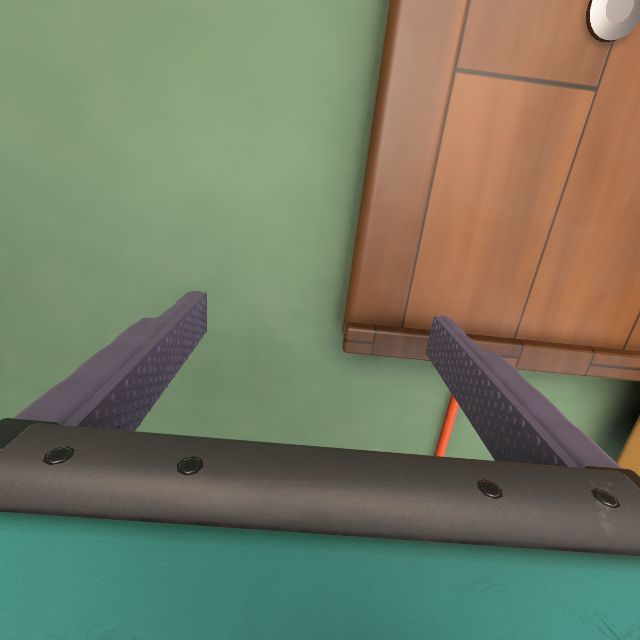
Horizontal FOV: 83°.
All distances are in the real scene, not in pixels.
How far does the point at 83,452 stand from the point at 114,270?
8.81 inches

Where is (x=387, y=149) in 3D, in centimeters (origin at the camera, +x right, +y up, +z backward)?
(3.9, 9.9, -20.9)

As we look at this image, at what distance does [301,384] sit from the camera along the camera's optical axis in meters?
0.29

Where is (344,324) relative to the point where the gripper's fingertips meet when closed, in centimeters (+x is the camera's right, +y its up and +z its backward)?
(1.7, -0.1, -4.4)

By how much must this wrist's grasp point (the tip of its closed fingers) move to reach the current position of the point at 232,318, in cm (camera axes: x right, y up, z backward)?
(-6.6, 0.3, -6.4)

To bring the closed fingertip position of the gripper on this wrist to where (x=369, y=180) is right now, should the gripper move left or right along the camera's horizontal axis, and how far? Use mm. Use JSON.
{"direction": "right", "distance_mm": 30}

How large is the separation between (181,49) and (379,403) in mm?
277

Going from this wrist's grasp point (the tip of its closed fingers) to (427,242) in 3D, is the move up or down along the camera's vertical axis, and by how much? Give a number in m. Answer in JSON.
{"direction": "up", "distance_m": 0.051}

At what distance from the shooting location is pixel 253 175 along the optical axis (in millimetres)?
236

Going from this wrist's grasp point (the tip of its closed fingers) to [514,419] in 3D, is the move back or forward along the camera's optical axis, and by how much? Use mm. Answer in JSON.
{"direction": "back", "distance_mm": 86}

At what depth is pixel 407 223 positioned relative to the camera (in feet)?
0.73

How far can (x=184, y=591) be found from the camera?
0.05 metres

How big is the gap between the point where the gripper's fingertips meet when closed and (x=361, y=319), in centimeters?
4.8

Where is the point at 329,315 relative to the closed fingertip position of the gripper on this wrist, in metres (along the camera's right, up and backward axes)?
(0.007, 0.005, -0.064)

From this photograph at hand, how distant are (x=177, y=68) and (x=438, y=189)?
0.563 feet

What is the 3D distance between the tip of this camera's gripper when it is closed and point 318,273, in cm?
6.3

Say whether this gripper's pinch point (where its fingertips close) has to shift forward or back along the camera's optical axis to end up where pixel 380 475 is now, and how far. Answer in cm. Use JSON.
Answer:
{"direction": "back", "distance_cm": 13.7}

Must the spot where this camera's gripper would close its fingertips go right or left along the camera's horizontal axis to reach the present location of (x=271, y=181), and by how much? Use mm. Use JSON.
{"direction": "left", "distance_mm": 32}

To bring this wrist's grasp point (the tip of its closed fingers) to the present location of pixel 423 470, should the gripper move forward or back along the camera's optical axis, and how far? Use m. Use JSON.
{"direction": "back", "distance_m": 0.134}

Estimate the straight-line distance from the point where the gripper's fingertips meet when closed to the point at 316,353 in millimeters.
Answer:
79
